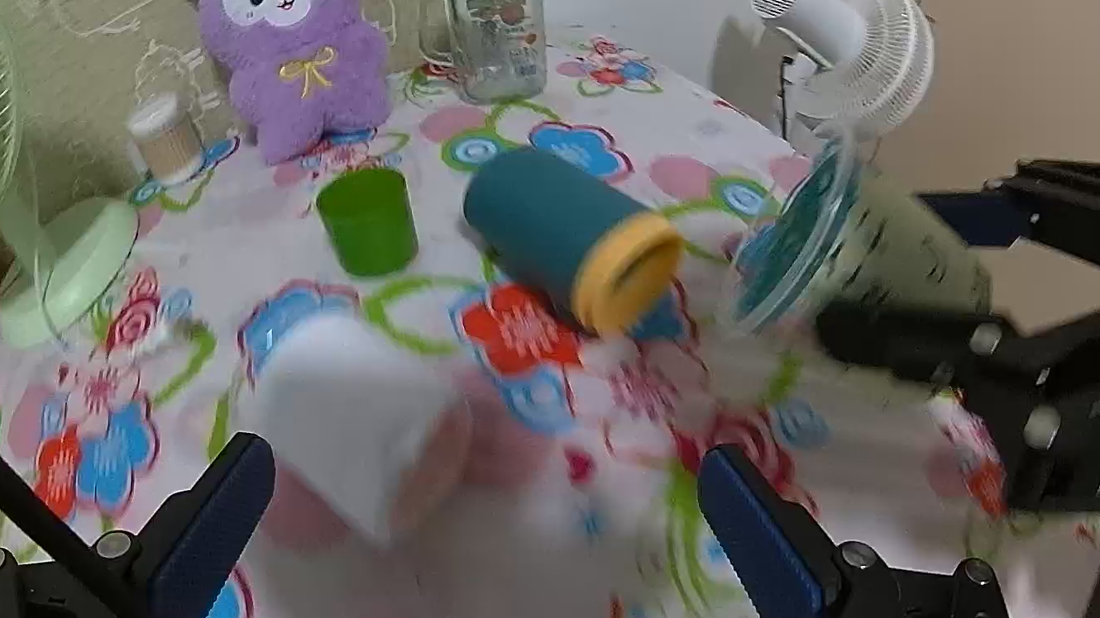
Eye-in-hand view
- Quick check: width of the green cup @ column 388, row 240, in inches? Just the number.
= 1.9
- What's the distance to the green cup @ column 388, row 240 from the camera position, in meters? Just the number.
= 0.275
